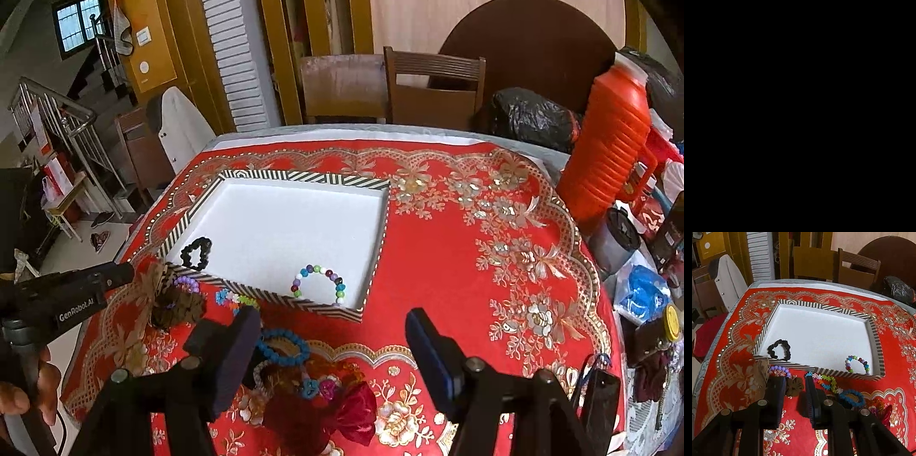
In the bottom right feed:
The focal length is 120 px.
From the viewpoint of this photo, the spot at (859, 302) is 19.5 in away.
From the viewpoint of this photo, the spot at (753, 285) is 21.0 in away.
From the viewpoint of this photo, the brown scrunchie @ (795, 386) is 9.4 in away.
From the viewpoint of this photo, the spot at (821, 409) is 2.9 in away.
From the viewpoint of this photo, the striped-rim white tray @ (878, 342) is 12.4 in away.
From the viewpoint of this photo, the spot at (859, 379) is 10.8 in away.
